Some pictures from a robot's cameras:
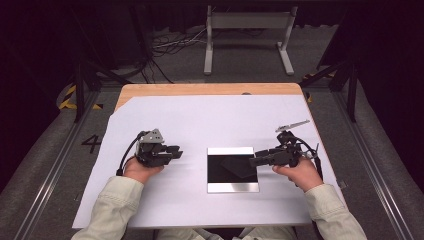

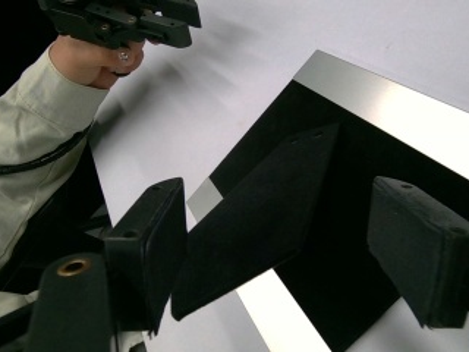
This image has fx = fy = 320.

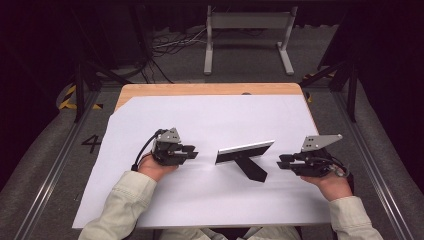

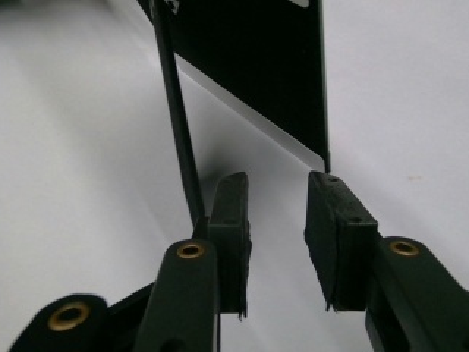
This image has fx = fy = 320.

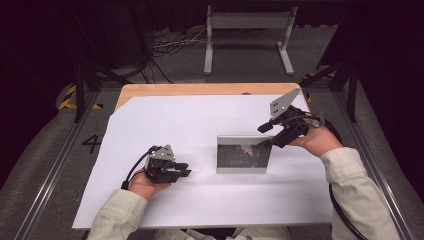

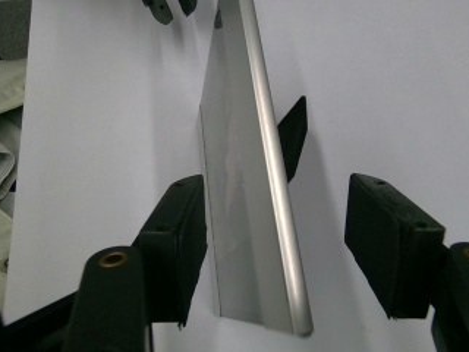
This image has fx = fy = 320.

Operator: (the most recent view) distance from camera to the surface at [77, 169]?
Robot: About 26.6 centimeters.
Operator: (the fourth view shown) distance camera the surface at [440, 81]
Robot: About 23.4 centimeters.
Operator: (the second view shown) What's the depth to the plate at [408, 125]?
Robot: About 17.0 centimeters.
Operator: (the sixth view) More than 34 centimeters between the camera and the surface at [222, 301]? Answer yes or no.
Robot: No.
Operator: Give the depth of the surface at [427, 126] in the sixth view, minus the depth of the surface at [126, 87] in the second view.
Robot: -18.9 centimeters.
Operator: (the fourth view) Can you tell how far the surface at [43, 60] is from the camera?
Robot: About 29.9 centimeters.
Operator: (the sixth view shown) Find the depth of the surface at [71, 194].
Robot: About 26.0 centimeters.
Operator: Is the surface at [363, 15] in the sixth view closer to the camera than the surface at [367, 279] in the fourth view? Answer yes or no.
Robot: No.
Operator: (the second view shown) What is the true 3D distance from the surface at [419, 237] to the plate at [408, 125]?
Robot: About 11.8 centimeters.
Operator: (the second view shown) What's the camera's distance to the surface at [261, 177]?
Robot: About 17.4 centimeters.
